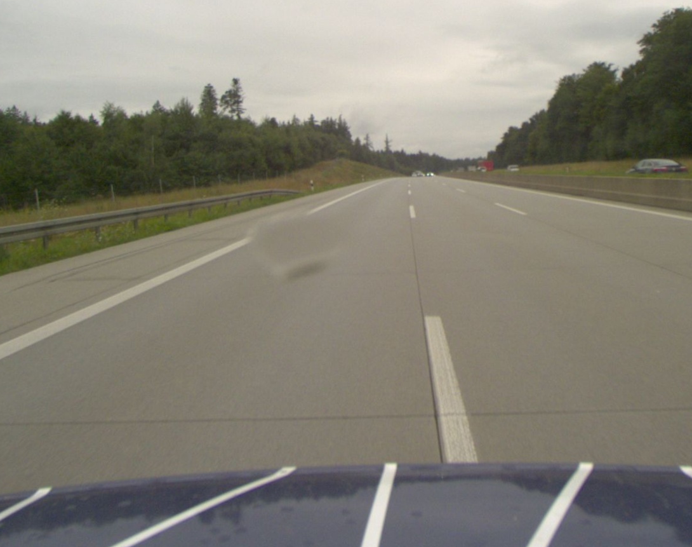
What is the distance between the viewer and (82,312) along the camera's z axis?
7751mm

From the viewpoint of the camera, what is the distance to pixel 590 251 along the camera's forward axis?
10597 millimetres

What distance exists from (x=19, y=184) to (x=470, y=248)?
77150mm

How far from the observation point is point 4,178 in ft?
243

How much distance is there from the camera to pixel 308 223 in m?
18.6

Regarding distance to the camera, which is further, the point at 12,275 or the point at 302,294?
the point at 12,275

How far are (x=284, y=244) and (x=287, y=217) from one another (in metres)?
7.82

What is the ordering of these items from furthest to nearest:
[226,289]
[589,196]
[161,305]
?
[589,196]
[226,289]
[161,305]

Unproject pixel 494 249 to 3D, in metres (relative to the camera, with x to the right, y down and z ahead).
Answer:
(2.98, -0.49, 11.23)

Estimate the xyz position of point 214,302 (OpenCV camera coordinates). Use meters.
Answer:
(-1.68, 0.32, 7.95)

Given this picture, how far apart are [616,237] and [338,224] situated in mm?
8082

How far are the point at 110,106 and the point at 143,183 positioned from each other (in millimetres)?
12017

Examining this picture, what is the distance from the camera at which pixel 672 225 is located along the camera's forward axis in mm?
13921

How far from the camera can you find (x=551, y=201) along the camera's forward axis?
78.9ft

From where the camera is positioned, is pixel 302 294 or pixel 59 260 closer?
pixel 302 294

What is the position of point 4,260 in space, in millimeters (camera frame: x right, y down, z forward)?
(-6039, -325, 10973)

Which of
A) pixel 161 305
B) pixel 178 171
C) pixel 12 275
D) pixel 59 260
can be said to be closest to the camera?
pixel 161 305

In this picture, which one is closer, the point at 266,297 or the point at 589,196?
the point at 266,297

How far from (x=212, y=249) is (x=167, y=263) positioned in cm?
193

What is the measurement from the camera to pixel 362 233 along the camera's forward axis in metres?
15.1

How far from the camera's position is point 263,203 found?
27.4 metres

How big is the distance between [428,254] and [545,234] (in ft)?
12.5

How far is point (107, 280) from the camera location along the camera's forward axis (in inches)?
395
